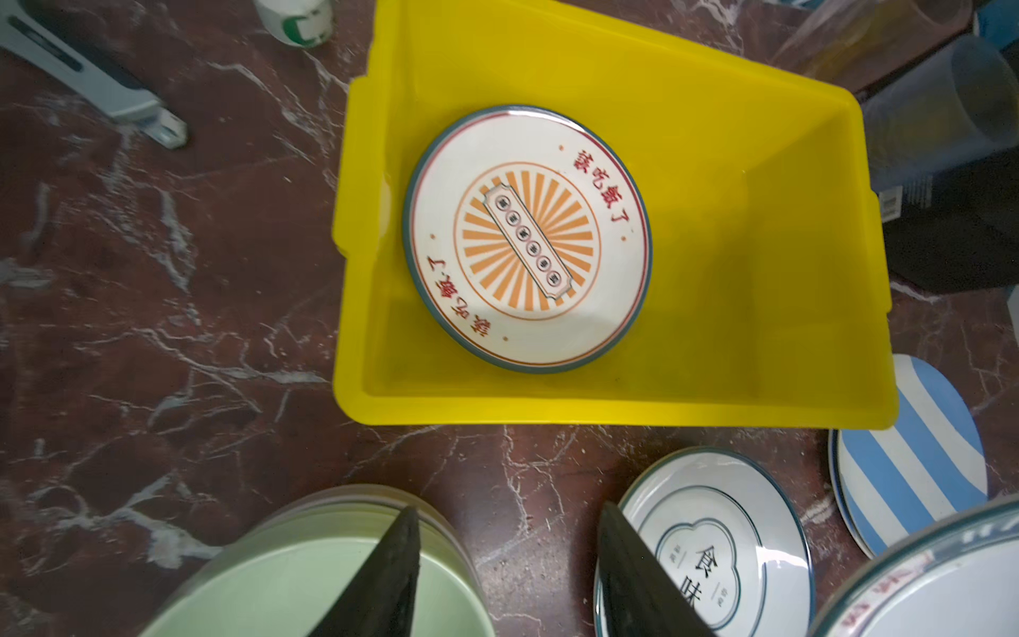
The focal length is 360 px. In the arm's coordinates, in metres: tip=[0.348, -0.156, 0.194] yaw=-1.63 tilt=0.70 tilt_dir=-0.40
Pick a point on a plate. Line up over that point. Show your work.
Plate: pixel (528, 233)
Spot straight below the gripper: (440, 437)
Gap right in the image ~ 0.065 m
Gap up in the image ~ 0.149 m
Image right, in the arm's axes = (cos(yaw), sin(yaw)) = (cos(-1.63), sin(-1.63)) = (-0.059, -0.998)
Image up, in the arm's axes = (-sin(yaw), cos(yaw)) = (0.998, -0.059)
Move = gap right * image right + gap up * image up = 0.065 * (-0.059, -0.998) + 0.149 * (0.998, -0.059) = (0.145, -0.074) m
Goal = tip + move = (0.348, -0.156) + (0.145, -0.074) = (0.493, -0.230) m
Distance to move = sqrt(0.145**2 + (-0.074)**2) = 0.163 m
Lined up to begin with (within 0.02 m)? 0.163 >= 0.02, so no
